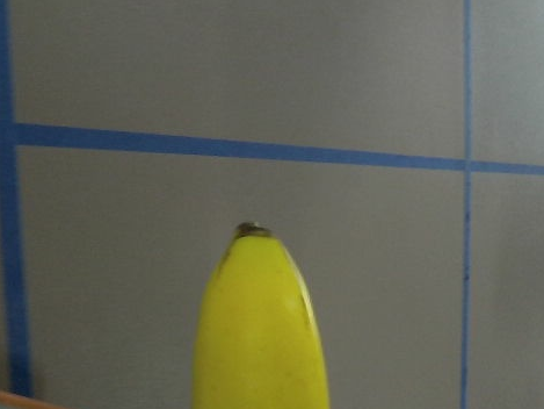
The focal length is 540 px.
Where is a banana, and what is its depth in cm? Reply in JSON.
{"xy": [260, 389], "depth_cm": 13.6}
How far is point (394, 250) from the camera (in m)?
0.429
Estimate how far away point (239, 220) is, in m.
0.331
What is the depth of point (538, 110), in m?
0.570
